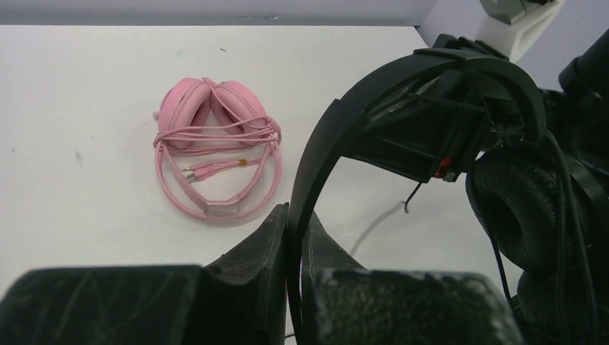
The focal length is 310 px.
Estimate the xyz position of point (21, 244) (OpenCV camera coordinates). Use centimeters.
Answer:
(-34.5, 8.2, 37.0)

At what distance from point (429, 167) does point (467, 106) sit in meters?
0.06

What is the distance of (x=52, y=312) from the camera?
1.24 inches

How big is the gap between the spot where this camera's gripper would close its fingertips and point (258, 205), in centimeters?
32.5

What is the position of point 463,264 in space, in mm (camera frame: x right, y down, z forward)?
(276, 158, 552)

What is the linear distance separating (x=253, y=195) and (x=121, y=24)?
16.91 inches

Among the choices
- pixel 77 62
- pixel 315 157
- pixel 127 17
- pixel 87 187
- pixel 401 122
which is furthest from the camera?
pixel 127 17

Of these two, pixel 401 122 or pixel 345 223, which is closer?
pixel 401 122

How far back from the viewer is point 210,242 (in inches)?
17.25

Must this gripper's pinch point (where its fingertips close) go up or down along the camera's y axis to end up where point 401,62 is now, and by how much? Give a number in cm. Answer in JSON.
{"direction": "up", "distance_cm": 5.5}

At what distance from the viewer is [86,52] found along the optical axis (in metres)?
0.52

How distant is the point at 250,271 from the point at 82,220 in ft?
1.43

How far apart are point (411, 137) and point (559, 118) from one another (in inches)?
4.14

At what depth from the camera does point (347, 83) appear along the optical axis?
0.69 metres

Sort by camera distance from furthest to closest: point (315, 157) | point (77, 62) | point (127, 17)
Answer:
point (127, 17) → point (77, 62) → point (315, 157)

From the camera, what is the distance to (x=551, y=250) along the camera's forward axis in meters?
0.14

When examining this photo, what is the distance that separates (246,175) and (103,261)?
0.22 metres

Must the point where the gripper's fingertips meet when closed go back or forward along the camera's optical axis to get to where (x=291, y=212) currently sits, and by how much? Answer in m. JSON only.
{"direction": "back", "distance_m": 0.038}

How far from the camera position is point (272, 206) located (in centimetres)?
49.2

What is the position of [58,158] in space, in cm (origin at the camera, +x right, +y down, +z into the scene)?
(-34.8, -2.5, 42.8)

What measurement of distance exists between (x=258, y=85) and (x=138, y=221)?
0.33 meters

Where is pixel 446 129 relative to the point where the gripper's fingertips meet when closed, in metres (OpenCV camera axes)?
(0.104, -0.050, 0.075)

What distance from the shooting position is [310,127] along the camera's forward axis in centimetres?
59.3

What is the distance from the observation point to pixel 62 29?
52.7cm

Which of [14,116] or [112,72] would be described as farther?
[112,72]

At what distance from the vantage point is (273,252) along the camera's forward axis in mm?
88
